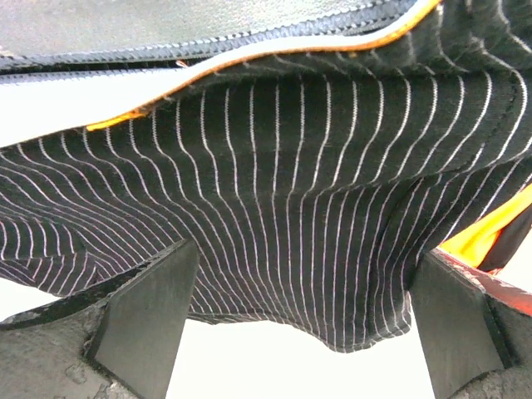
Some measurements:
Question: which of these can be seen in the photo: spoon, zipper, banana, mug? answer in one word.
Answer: zipper

Question: how much distance between gripper fingers and the black pinstriped fabric brief seen at 303,166
Answer: roughly 4.8 cm

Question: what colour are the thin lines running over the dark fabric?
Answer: the thin lines are white.

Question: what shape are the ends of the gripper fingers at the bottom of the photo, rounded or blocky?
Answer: they're blocky, with flat sides and straight edges.

